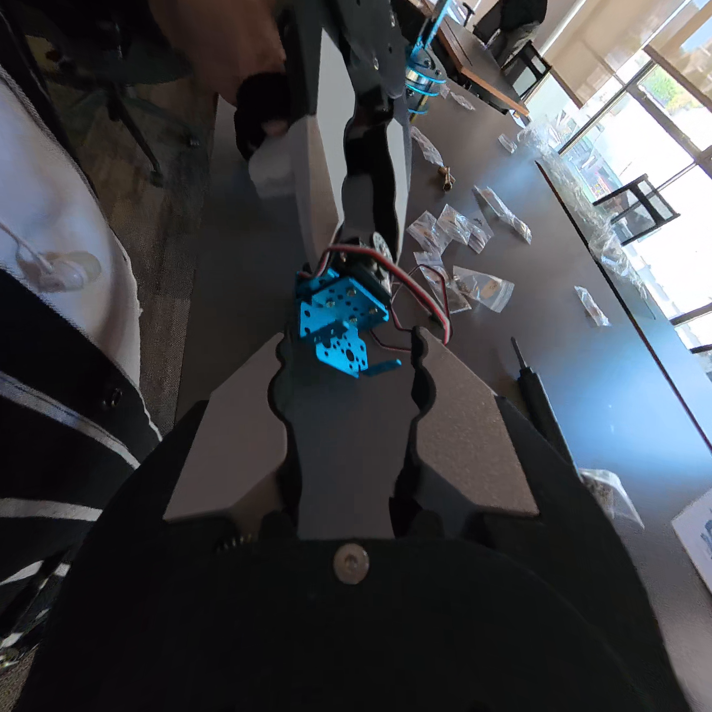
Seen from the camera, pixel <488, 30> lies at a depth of 2889 millimeters.
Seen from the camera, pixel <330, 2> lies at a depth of 133 millimeters.
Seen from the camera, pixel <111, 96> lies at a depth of 1254 millimeters.
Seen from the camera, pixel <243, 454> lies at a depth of 74 millimeters.
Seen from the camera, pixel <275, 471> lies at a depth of 69 millimeters.
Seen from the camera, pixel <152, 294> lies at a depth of 1158 millimeters.
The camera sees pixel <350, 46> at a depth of 143 millimeters.
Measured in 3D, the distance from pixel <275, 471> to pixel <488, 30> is 4441 millimeters.
